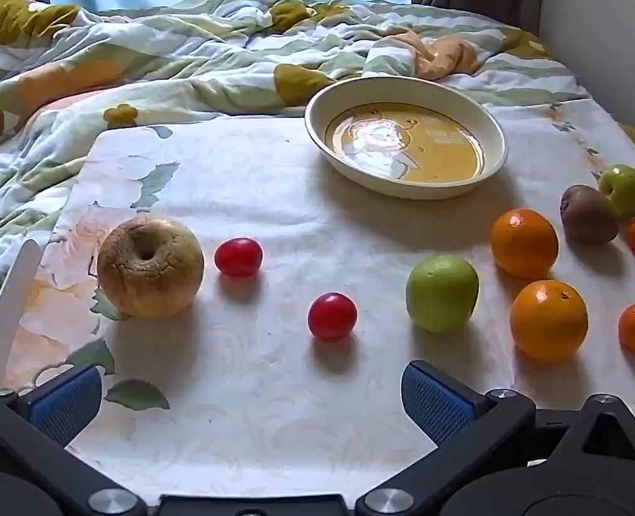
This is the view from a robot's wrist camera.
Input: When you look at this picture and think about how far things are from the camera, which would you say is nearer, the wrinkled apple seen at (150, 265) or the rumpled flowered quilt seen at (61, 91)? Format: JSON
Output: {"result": "wrinkled apple"}
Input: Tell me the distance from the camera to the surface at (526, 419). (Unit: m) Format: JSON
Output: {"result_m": 0.085}
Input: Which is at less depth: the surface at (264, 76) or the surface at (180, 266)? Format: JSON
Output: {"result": "surface at (180, 266)"}
